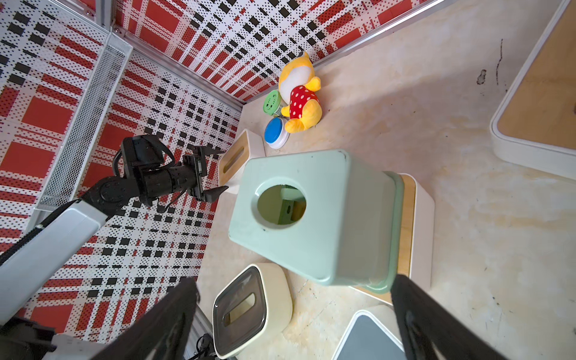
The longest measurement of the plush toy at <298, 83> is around 164 mm.
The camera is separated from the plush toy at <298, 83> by 483 mm.
